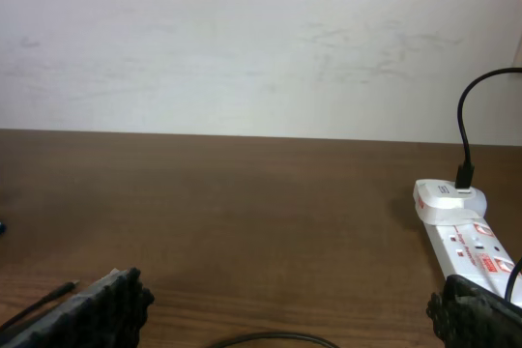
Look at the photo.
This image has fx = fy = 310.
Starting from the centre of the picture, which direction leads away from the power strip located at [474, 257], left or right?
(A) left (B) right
A

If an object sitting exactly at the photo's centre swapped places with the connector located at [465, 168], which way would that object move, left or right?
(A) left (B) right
B

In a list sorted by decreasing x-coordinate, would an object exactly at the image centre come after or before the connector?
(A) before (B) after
B

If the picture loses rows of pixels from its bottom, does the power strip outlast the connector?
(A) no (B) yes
A

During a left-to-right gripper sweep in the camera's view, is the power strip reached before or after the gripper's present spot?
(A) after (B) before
A

